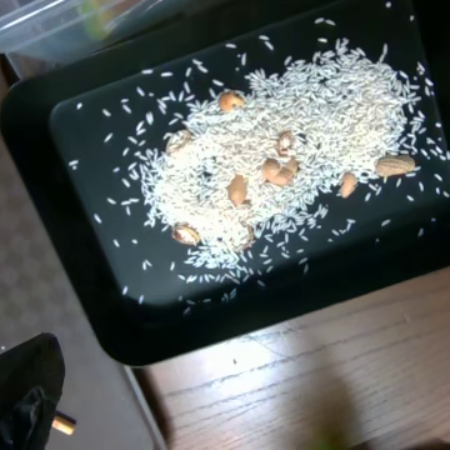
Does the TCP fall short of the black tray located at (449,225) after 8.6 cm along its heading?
yes
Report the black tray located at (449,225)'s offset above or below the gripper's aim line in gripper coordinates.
Move the gripper 0.051 m down.
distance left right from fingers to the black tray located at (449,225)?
Just about 0.137 m right.
